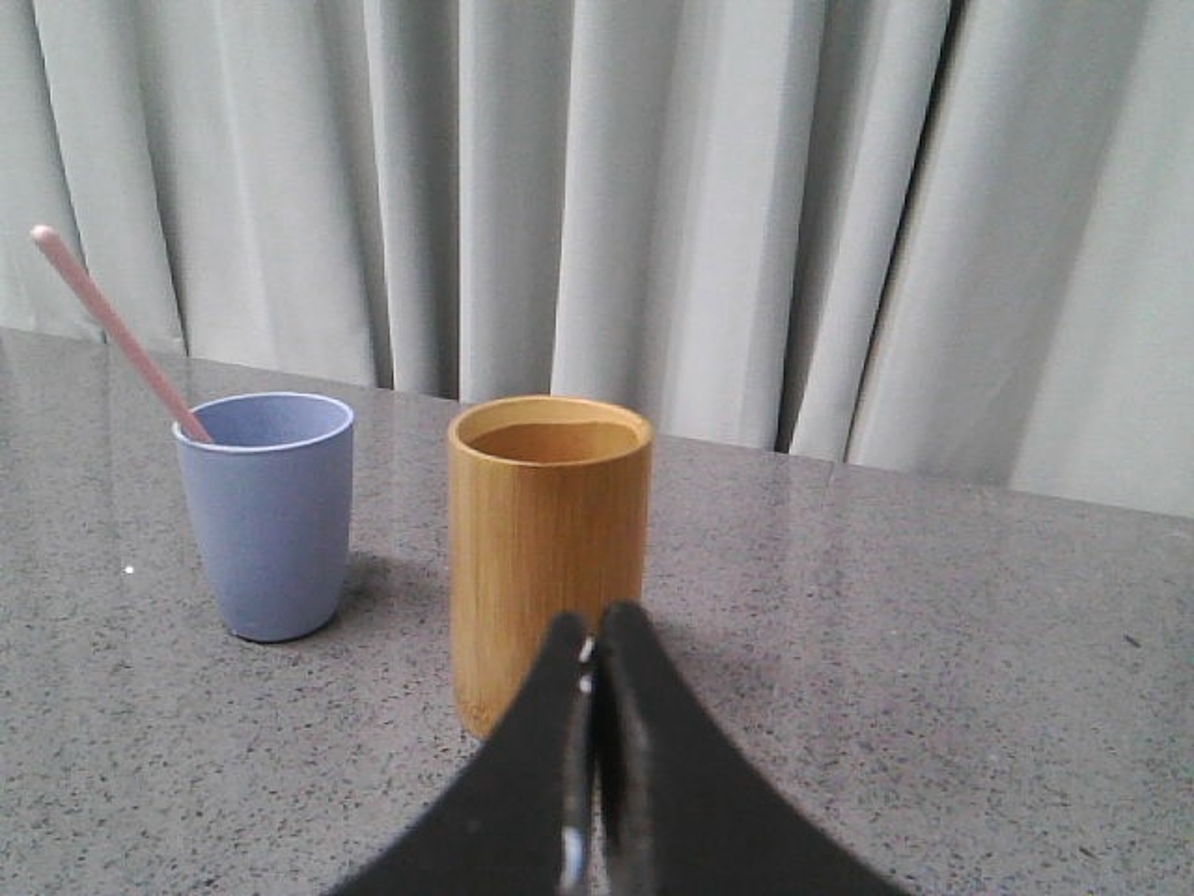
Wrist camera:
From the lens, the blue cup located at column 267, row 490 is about 0.398 meters away.
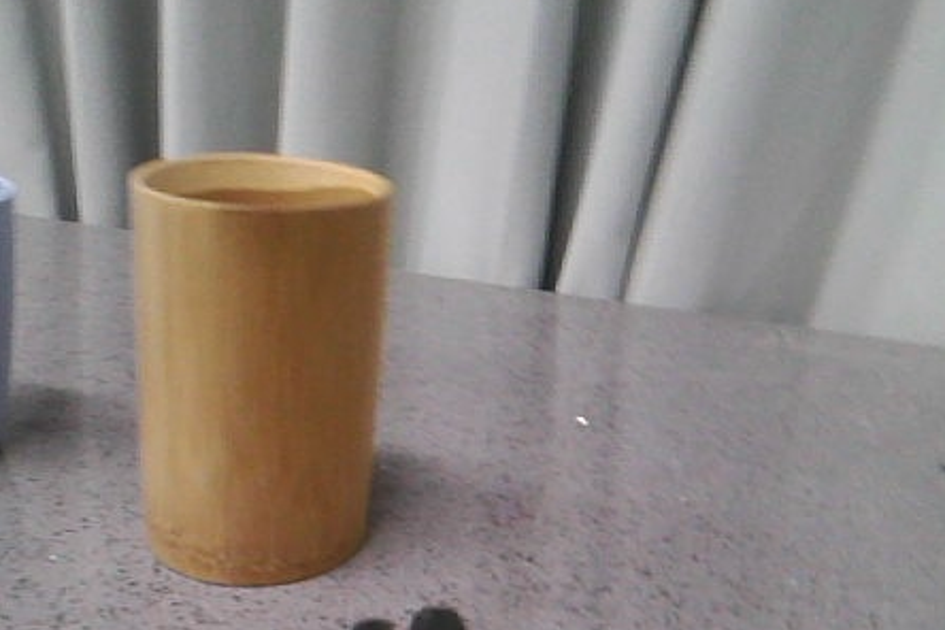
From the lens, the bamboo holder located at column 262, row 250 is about 0.299 meters away.
